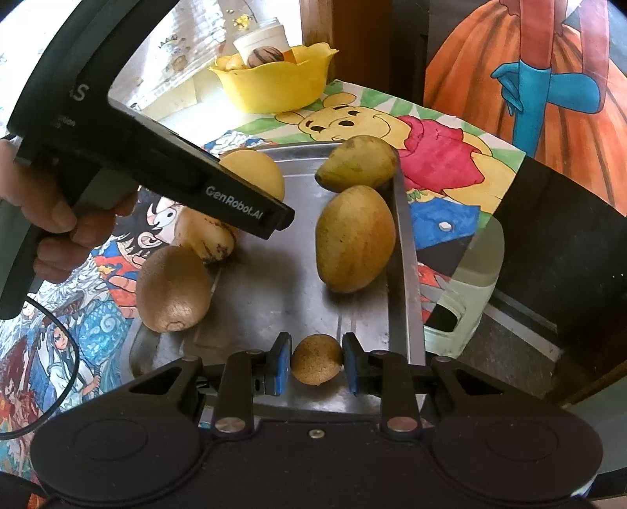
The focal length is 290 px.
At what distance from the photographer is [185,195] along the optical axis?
10.2 centimetres

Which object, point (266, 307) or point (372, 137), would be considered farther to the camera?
point (372, 137)

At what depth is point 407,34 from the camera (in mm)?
491

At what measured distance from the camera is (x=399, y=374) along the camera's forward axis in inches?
3.10

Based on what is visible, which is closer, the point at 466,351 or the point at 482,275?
the point at 482,275

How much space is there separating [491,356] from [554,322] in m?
0.250

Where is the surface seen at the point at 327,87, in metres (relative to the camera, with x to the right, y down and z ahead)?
(0.019, -0.342, 0.474)

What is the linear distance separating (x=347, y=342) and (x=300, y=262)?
10.9cm

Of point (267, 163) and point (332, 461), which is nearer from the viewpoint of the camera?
point (332, 461)

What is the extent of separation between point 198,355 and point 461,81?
27.66 inches

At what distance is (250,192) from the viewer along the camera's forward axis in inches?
4.69

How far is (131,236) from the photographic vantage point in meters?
0.266

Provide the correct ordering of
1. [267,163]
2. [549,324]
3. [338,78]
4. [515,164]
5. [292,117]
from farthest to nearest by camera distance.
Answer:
1. [549,324]
2. [338,78]
3. [292,117]
4. [515,164]
5. [267,163]

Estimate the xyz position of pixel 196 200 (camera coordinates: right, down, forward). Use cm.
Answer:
(-4.7, -2.7, 10.5)

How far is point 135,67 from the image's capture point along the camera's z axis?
1.021 feet

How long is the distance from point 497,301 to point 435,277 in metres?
0.809

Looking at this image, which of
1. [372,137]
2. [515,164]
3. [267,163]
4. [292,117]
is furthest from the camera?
[292,117]

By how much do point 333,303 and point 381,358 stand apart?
4.07 inches

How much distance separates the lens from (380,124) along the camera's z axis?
0.383 m

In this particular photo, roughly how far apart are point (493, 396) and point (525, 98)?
65.9 centimetres

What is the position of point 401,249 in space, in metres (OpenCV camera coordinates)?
(0.060, -0.014, 0.203)

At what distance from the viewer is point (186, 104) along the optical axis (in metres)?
0.437

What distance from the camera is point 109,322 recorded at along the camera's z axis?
0.655 ft
